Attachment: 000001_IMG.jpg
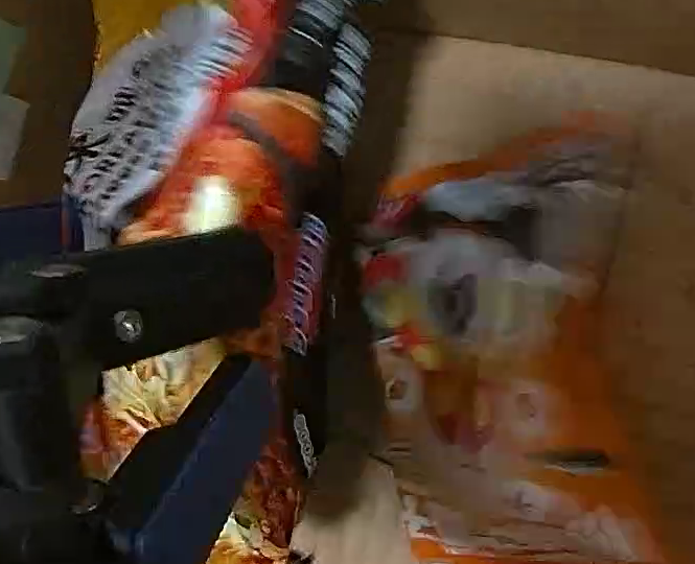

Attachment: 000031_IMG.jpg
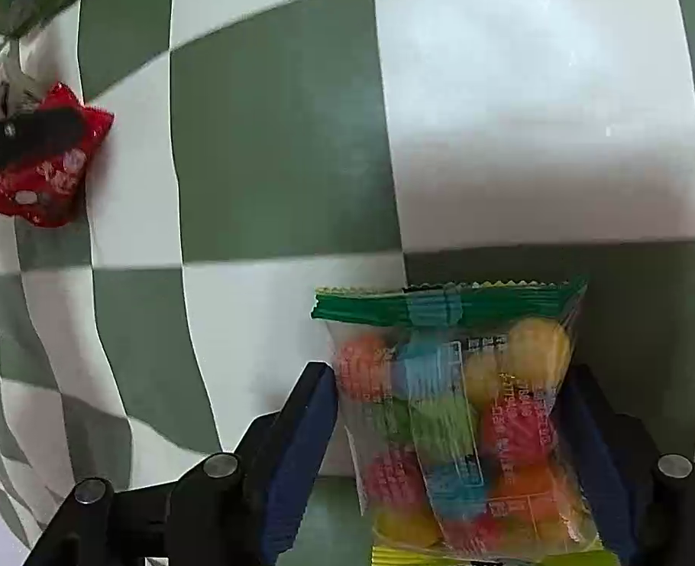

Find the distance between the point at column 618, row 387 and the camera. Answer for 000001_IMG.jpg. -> Relative to the camera, the point at column 618, row 387 sits at a depth of 15.3 cm.
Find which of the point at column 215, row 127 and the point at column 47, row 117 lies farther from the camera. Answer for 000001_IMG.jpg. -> Of the point at column 215, row 127 and the point at column 47, row 117, the one with the larger depth is the point at column 47, row 117.
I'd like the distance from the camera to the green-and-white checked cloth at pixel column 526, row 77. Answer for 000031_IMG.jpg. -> The green-and-white checked cloth at pixel column 526, row 77 is at a depth of 9.0 cm.
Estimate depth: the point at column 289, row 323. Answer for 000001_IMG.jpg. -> The distance between the camera and the point at column 289, row 323 comes out to 15.5 cm.
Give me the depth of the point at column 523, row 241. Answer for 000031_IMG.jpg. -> The camera is separated from the point at column 523, row 241 by 9.9 cm.
